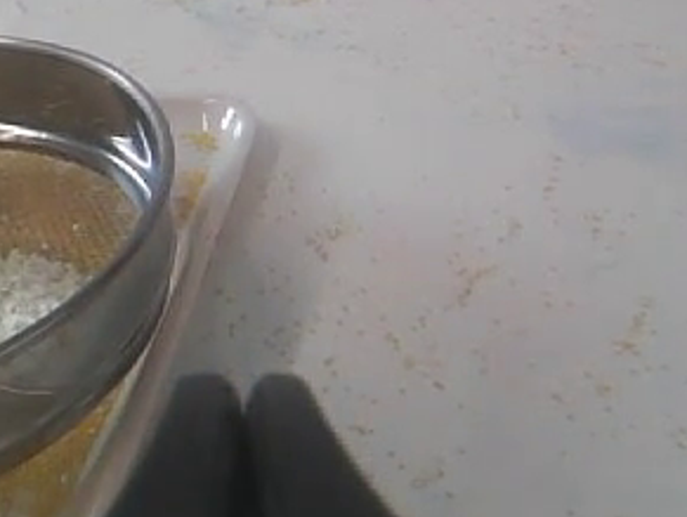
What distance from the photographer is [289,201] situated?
438 mm

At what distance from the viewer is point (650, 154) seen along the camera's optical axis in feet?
1.485

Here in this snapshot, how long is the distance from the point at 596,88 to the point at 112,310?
248 mm

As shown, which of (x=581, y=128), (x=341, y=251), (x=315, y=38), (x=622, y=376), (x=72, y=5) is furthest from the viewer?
(x=72, y=5)

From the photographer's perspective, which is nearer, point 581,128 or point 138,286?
point 138,286

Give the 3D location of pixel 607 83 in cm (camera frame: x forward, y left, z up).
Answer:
(49.5, -10.9, 7.3)

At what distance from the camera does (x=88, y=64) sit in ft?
1.371

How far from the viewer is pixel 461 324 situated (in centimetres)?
38.1

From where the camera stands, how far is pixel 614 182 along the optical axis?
0.439m

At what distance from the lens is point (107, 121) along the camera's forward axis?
42.7cm

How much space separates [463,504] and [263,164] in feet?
0.589

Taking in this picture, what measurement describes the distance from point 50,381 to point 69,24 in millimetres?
293

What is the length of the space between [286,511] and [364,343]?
11.25 inches

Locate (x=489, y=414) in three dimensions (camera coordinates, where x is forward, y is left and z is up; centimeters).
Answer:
(35.1, -4.2, -4.5)

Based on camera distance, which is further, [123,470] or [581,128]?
[581,128]

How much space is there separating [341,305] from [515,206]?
0.082 m

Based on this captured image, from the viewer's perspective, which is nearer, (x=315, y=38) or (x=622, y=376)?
(x=622, y=376)

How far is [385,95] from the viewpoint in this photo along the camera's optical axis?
497 millimetres

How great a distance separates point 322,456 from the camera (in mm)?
99

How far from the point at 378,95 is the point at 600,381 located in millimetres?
183

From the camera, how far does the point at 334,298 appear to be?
39.4cm

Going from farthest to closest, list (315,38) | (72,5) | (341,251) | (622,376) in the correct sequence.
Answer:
(72,5)
(315,38)
(341,251)
(622,376)

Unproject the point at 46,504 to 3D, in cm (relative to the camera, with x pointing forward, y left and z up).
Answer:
(32.5, 8.3, -6.8)
